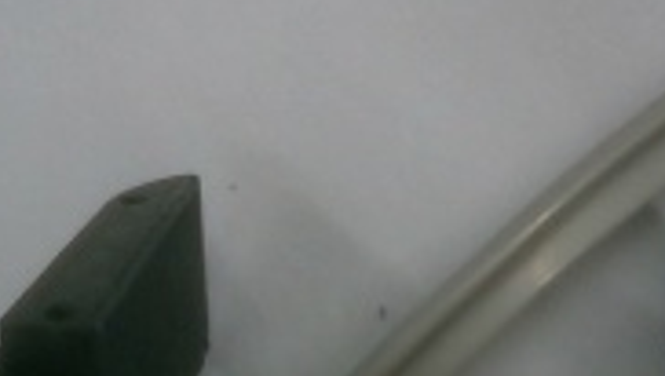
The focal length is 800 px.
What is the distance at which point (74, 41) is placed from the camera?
0.13 metres

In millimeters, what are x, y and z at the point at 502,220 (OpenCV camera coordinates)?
(24, 5, 112)

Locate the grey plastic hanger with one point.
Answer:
[622, 191]

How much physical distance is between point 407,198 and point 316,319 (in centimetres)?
2.2

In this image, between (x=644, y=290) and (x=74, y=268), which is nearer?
(x=74, y=268)

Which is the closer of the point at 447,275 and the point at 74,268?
the point at 74,268

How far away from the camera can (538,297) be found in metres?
0.11

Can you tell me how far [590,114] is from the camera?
0.11 metres

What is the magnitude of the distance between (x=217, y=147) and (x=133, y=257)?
0.155 ft

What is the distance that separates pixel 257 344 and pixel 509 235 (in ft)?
0.12

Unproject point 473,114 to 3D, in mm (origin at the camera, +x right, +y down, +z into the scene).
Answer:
(21, -11, 116)

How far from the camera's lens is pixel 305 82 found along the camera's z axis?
12.1cm

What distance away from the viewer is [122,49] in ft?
0.41

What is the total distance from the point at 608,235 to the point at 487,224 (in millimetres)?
17

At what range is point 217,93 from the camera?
0.12 metres

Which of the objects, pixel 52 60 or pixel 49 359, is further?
pixel 52 60

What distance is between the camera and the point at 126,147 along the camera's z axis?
0.12 m

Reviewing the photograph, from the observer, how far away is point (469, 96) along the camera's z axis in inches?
4.61
